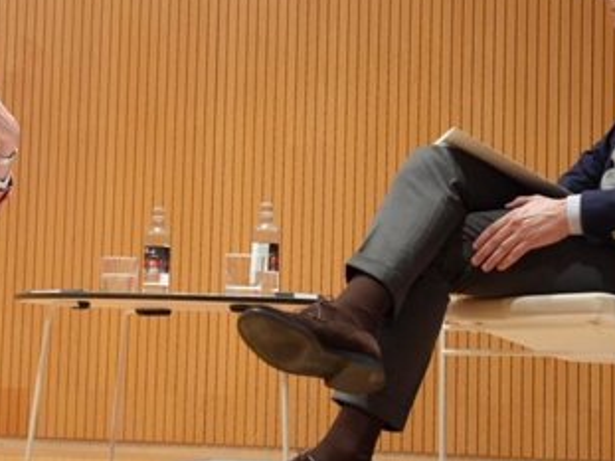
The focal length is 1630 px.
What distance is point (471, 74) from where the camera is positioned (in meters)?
5.82

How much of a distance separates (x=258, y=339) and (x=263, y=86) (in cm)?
324

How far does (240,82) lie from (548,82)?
1.12 metres

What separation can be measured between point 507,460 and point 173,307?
231 centimetres

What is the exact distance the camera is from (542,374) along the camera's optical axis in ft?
18.7

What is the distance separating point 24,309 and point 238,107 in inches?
43.6

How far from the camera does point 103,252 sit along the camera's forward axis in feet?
19.8

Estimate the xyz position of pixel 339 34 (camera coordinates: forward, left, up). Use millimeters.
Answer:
(5929, -116, 714)

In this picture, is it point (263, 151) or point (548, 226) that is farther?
point (263, 151)

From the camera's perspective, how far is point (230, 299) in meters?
3.50

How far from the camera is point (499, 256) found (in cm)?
323

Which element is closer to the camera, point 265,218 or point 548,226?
point 548,226

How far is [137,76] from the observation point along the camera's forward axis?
6.07 metres

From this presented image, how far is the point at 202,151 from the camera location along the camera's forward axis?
6.01 m

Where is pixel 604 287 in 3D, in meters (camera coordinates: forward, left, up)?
(3.35, -0.60, -0.12)

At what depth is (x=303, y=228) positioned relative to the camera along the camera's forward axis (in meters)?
5.93

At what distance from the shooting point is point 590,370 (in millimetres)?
5670

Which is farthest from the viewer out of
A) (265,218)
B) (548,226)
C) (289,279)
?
(289,279)

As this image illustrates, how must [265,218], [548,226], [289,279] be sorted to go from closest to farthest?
[548,226], [265,218], [289,279]

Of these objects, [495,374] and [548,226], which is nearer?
[548,226]

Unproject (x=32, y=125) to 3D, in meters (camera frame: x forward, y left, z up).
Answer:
(6.10, 1.04, 0.39)

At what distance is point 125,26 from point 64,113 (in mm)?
401

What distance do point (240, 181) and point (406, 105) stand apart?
0.67 metres
